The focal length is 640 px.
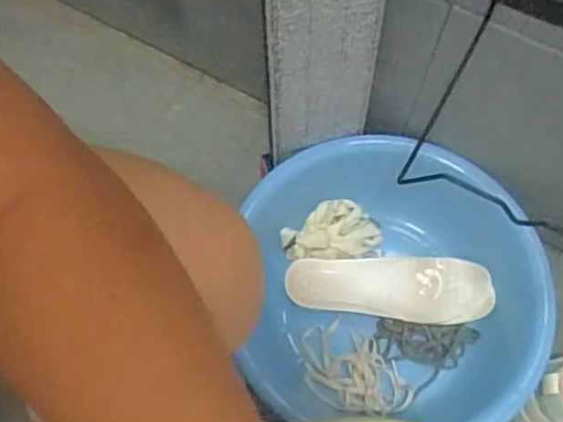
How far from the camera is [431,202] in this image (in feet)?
2.38

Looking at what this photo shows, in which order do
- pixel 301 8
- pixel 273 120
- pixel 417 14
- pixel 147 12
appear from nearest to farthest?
1. pixel 301 8
2. pixel 417 14
3. pixel 273 120
4. pixel 147 12

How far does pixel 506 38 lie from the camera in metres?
0.55

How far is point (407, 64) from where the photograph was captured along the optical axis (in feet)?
2.12

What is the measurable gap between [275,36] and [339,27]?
2.33 inches

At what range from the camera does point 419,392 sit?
2.271 feet

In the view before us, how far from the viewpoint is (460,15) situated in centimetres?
55.7

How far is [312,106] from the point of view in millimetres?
641

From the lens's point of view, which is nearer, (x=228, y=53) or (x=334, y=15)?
(x=334, y=15)

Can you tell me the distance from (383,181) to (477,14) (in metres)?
0.23

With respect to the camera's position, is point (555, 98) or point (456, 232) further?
point (456, 232)

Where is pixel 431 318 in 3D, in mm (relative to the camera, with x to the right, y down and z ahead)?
(167, 119, 712)

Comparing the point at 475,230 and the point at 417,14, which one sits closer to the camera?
the point at 417,14

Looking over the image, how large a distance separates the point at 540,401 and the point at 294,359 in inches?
10.23

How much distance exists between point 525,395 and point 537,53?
31.9cm

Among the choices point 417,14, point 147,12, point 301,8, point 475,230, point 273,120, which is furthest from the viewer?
point 147,12

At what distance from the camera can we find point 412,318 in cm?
71.4

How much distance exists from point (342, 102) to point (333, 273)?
19.7 centimetres

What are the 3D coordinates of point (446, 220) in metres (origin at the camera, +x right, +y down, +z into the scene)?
(0.188, 0.010, 0.729)

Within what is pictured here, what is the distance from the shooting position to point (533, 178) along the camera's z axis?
2.261 feet

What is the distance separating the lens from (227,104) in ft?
2.71

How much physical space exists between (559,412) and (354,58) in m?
0.40

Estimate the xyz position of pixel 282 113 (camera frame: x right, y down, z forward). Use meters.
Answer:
(0.001, -0.096, 0.635)
